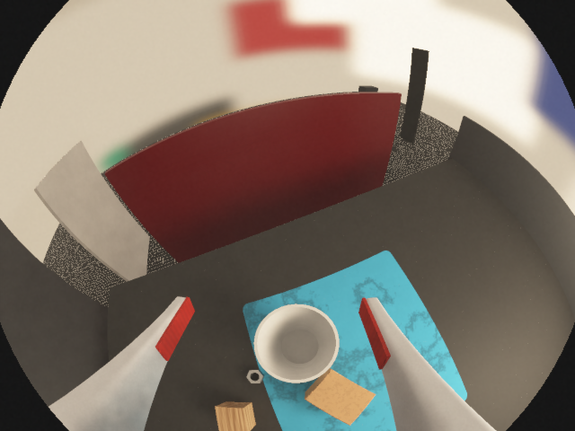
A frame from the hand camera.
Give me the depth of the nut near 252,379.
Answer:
17.7 cm
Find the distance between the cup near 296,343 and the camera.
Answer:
21.1 cm
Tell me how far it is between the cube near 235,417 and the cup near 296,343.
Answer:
12.9 cm
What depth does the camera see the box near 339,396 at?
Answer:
13.0 cm
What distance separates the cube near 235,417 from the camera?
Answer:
12.3 cm
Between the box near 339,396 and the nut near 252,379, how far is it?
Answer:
11.2 cm
